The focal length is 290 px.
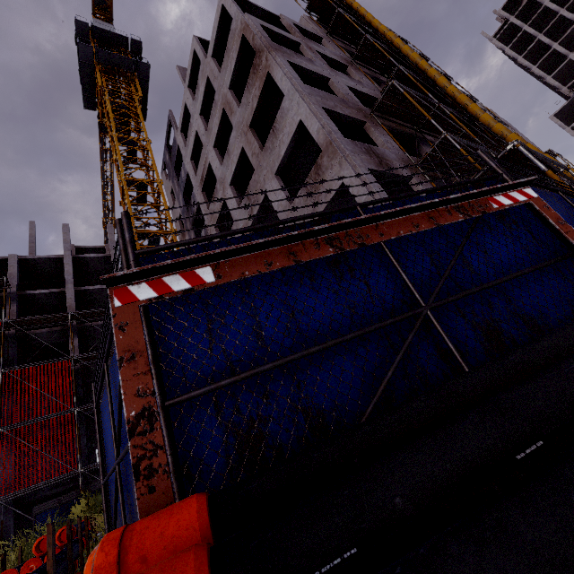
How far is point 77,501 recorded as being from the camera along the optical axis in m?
18.0

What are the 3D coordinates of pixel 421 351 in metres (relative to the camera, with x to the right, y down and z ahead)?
(0.99, 0.48, 2.13)

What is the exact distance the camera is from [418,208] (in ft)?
7.49

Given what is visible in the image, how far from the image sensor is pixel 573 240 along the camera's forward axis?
95.7 inches

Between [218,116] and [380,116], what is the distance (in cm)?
1090

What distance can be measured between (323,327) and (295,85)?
45.7 ft

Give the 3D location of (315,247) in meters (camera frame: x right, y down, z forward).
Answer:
(0.20, -0.28, 2.02)

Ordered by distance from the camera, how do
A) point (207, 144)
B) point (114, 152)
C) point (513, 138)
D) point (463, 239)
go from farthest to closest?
point (114, 152) > point (207, 144) > point (513, 138) > point (463, 239)

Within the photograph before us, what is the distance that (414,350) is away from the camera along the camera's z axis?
2.12m

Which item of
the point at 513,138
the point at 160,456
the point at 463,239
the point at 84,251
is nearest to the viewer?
the point at 160,456

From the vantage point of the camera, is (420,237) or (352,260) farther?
(420,237)

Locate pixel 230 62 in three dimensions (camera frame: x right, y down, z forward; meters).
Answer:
(-3.34, -13.39, 17.11)

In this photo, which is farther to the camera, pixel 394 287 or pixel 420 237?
pixel 420 237

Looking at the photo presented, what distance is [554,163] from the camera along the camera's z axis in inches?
309

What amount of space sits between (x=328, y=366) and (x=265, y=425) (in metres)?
0.56

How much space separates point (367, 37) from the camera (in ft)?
61.0

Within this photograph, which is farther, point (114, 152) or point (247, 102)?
point (114, 152)

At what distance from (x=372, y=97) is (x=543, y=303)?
19.2 meters

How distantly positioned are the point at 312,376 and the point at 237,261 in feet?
3.01

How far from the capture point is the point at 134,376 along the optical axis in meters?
1.45

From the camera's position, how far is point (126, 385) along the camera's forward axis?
1.43m

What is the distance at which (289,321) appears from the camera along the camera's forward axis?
207 centimetres

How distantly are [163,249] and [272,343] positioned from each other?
1.09 m
